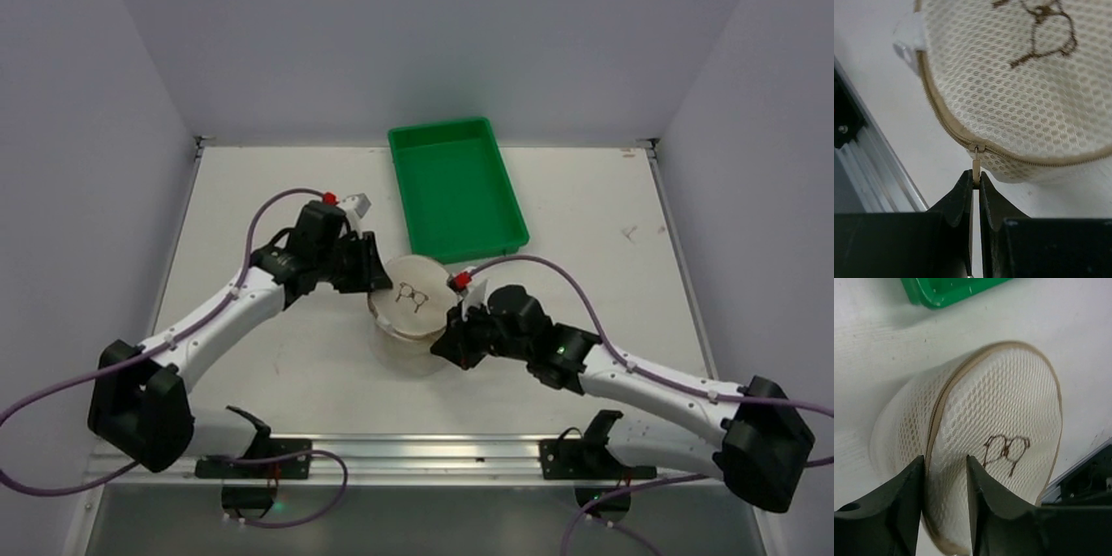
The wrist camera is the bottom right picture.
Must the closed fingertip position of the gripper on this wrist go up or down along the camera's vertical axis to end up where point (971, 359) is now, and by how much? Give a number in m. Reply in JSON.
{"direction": "up", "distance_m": 0.062}

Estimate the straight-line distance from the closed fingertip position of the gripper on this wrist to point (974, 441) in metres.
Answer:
0.019

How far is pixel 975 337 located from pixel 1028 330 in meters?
0.103

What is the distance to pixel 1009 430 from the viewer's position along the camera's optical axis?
173 mm

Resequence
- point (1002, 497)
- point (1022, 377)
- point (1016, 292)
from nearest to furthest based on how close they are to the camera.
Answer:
1. point (1002, 497)
2. point (1022, 377)
3. point (1016, 292)

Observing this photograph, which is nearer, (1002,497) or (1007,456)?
(1002,497)

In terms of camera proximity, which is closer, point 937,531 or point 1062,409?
point 937,531

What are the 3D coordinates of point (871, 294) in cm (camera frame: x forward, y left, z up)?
(22.5, 10.4, 12.5)

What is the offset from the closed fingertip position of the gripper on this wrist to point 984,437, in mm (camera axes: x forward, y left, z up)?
(8, -24, 12)

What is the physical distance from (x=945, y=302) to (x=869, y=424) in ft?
0.492

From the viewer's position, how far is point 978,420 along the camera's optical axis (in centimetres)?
14.6

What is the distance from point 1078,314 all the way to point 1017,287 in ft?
0.503

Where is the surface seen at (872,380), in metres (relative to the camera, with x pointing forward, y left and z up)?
(0.238, 0.109, 0.039)

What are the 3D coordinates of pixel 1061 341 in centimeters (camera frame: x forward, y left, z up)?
(40.4, -15.5, 13.4)

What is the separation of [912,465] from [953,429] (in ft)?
0.106

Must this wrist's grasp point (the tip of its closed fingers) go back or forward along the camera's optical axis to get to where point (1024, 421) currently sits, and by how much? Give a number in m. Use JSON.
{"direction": "forward", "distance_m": 0.035}

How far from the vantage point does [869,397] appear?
0.239 m

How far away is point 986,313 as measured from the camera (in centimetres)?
30.7

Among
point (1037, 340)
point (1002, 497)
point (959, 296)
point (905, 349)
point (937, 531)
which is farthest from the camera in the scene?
point (1037, 340)

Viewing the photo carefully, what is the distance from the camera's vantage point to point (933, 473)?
0.131 m

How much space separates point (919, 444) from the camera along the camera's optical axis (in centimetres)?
13.9

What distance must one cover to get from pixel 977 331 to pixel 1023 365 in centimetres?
16.0

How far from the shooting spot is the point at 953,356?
290 millimetres

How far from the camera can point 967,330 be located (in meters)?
0.294

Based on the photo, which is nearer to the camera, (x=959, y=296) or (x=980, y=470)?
(x=980, y=470)

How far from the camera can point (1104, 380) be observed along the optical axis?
50.6cm

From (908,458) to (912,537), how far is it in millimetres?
70
